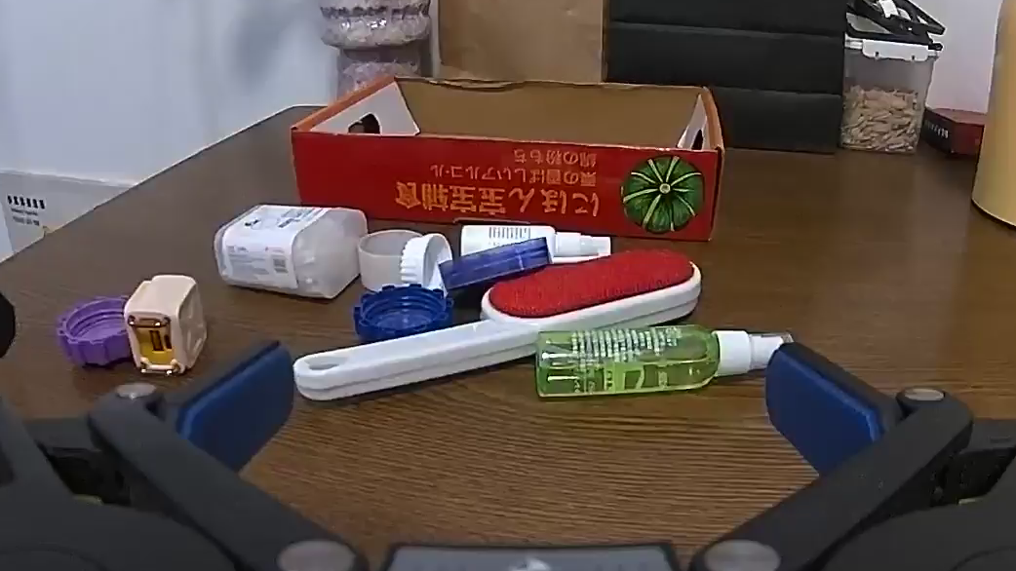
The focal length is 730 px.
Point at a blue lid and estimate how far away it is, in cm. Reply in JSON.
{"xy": [402, 314], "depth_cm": 38.9}
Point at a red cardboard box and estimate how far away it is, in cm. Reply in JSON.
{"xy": [507, 189], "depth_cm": 52.6}
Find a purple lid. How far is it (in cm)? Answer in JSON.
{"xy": [95, 331], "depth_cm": 34.5}
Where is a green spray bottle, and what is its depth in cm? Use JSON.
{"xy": [648, 358], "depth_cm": 33.0}
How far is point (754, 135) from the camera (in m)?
0.75
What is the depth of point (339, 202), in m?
0.56
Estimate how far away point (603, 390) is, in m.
0.33
